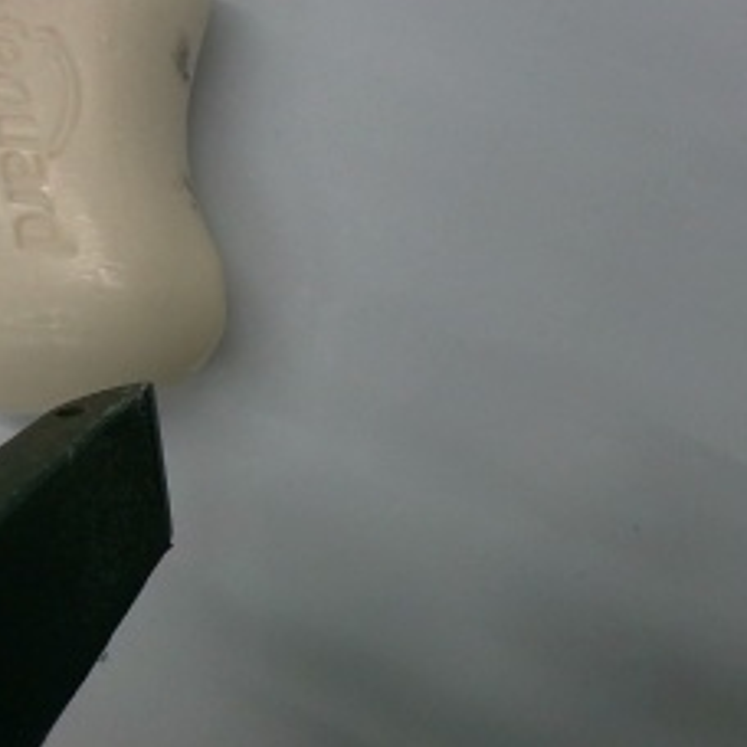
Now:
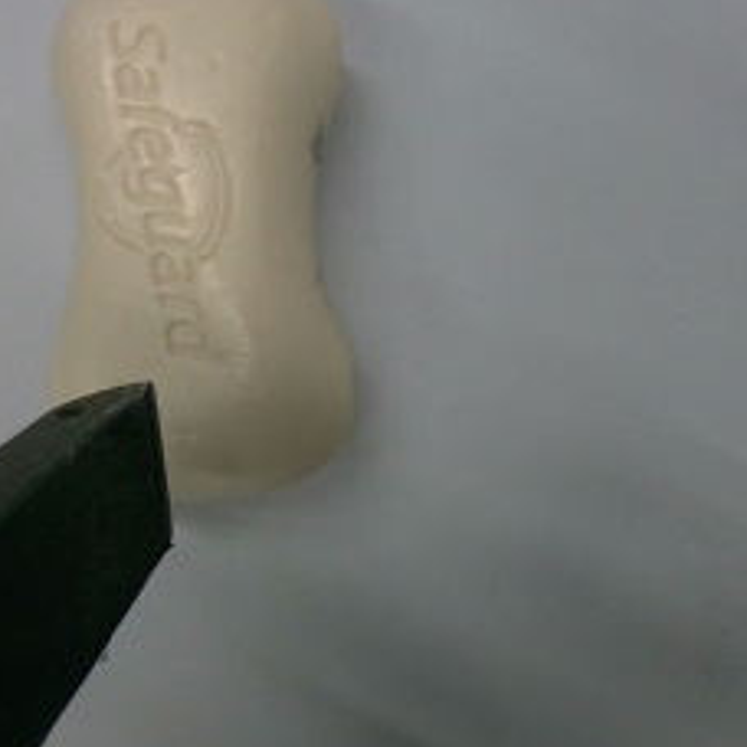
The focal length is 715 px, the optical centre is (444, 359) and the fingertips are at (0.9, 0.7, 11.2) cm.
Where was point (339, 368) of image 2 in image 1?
[207, 268]
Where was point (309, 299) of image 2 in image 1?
[172, 200]
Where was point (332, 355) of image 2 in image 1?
[199, 254]
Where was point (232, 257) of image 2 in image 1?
[82, 153]
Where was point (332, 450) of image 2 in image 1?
[202, 348]
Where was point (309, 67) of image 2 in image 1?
out of view
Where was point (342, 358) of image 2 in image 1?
[210, 258]
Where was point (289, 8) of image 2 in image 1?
out of view
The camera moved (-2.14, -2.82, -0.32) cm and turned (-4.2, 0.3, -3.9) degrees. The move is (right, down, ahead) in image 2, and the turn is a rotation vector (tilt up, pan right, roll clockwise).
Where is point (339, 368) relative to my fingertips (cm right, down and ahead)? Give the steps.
Match in image 1: (207, 268)
Lens distortion: small
Without the rotation = (207, 268) rotated by (4.2, -0.3, 3.9) degrees = (208, 198)
Shift in y = 198 − 368 = -170 px
Pixels from centre = 198 − 359 = -161 px
Depth = (focal length × move down − pixels from centre × move ahead) ÷ shift = (715 × (-2.82) − (-161) × (-0.32)) ÷ (-170) = (-2016.3 − 51.52) ÷ (-170) = -2067.82 ÷ (-170) = 12.2 cm
Right of the camera = (x − centre x) × depth ÷ focal length = (339 − 444) × 12.2 ÷ 715 = -1.8 cm
Down from the camera = (y − centre y) × depth ÷ focal length = (368 − 359) × 12.2 ÷ 715 = 0.2 cm
From the fingertips = (right, down, depth) − fingertips = (-1.8, 0.2, 12.2) − (0.9, 0.7, 11.2) = (-2.7, -0.5, 1.0) cm
Between the fingers? maybe
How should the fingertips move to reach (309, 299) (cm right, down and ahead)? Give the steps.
Match in image 1: (172, 200)
Lens distortion: small
Without the rotation = (172, 200) rotated by (4.2, -0.3, 3.9) degrees = (176, 125)
Shift in y = 125 − 299 = -174 px
Pixels from centre = 125 − 359 = -234 px
Depth = (focal length × move down − pixels from centre × move ahead) ÷ shift = (715 × (-2.82) − (-234) × (-0.32)) ÷ (-174) = (-2016.3 − 74.88) ÷ (-174) = -2091.18 ÷ (-174) = 12.0 cm
Right of the camera = (x − centre x) × depth ÷ focal length = (309 − 444) × 12.0 ÷ 715 = -2.3 cm
Down from the camera = (y − centre y) × depth ÷ focal length = (299 − 359) × 12.0 ÷ 715 = -1.0 cm
From the fingertips = (right, down, depth) − fingertips = (-2.3, -1.0, 12.0) − (0.9, 0.7, 11.2) = (-3.2, -1.7, 0.8) cm
Between the fingers? maybe
